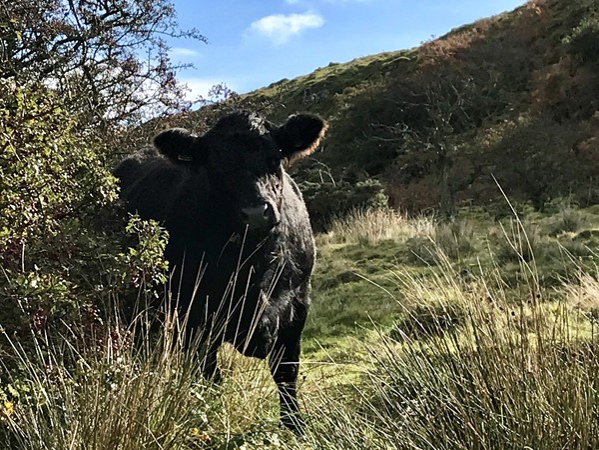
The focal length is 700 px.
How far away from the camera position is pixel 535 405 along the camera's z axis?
10.0 feet

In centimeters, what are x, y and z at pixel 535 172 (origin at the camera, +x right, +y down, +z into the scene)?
(750, -166, 2234)

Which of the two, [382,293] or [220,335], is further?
[382,293]

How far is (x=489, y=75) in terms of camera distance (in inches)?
1383

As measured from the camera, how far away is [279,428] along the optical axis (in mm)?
4055

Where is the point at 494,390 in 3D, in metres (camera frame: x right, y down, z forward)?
(0.90, 0.76, 3.24)

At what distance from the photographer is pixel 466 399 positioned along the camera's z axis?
10.6 feet

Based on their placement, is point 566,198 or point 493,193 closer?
point 566,198

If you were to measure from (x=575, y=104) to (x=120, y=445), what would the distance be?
90.7ft

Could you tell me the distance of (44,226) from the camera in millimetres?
4160

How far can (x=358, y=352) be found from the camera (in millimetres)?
4957

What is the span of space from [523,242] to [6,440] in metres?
9.13

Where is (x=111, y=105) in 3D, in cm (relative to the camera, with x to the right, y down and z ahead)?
(-257, -163, 962)

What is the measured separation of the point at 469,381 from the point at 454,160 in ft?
83.5

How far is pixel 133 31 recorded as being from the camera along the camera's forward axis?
33.3 ft

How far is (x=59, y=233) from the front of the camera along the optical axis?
4137 millimetres

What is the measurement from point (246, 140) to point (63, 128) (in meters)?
1.78

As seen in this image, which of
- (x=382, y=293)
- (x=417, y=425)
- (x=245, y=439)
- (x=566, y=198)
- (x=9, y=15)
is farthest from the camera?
(x=566, y=198)

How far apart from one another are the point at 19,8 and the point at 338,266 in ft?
21.7

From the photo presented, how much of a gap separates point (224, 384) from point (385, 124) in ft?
106

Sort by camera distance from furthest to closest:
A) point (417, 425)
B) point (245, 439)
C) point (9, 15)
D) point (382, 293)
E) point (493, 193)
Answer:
point (493, 193), point (382, 293), point (9, 15), point (245, 439), point (417, 425)

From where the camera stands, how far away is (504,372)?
3252mm
